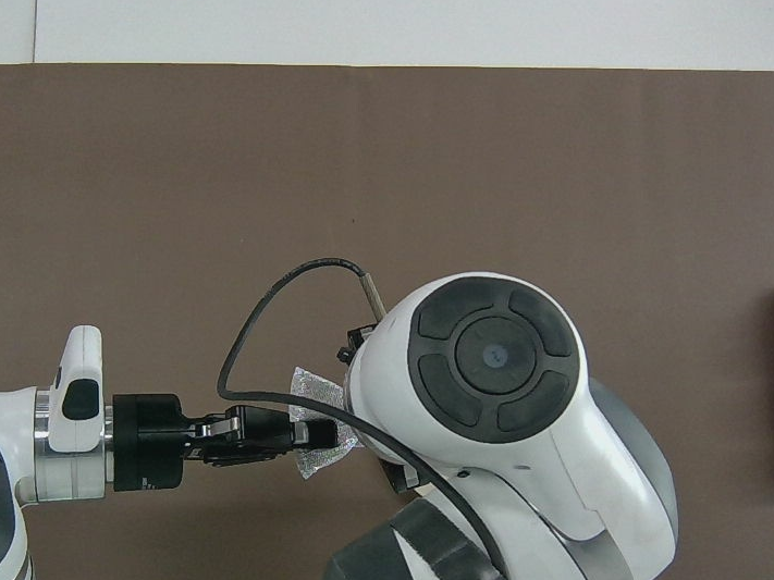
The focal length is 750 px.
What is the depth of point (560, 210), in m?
0.88
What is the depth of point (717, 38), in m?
0.91
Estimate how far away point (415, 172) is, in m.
0.89
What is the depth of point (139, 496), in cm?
84.6
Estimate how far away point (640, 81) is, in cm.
89.6
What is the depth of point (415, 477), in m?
0.55
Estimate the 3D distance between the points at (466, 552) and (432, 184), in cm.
64.7
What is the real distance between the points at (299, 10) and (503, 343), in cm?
76.9
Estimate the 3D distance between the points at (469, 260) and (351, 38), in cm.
31.1
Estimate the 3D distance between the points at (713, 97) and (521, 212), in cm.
27.1
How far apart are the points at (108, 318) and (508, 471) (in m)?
0.67
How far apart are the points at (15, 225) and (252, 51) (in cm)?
35.0
